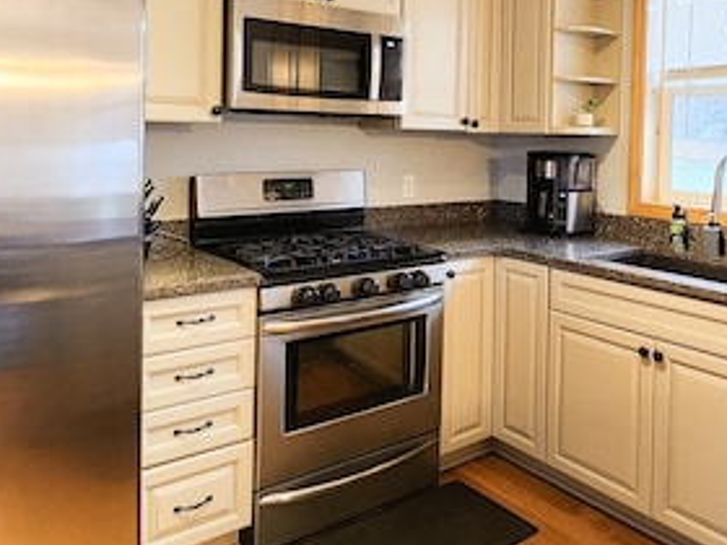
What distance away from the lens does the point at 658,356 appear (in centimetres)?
226

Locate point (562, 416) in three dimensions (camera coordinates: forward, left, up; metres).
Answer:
(2.67, -0.75, -0.51)

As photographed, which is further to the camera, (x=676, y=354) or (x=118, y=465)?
(x=676, y=354)

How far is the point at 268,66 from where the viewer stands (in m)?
2.44

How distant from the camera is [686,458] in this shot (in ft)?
7.38

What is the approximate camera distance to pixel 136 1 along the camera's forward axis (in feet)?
5.20

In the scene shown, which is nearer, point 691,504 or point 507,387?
point 691,504

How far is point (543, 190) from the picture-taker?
9.97ft

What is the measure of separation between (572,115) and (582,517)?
1607mm

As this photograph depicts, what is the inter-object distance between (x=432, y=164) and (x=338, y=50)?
91cm

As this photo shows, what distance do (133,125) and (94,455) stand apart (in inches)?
30.4

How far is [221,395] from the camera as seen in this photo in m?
2.24

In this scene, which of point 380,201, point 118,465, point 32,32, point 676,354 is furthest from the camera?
point 380,201

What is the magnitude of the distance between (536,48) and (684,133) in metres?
0.74

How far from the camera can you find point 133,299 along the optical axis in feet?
5.74

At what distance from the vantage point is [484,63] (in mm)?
3038

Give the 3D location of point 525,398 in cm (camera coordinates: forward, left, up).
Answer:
(282, -65, -47)

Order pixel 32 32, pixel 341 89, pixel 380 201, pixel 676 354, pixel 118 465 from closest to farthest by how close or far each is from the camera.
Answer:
pixel 32 32, pixel 118 465, pixel 676 354, pixel 341 89, pixel 380 201

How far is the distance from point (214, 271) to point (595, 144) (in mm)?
1865

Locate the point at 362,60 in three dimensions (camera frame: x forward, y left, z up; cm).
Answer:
(264, 0, 85)

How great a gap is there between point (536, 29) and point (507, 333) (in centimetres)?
132

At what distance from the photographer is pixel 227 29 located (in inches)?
92.3
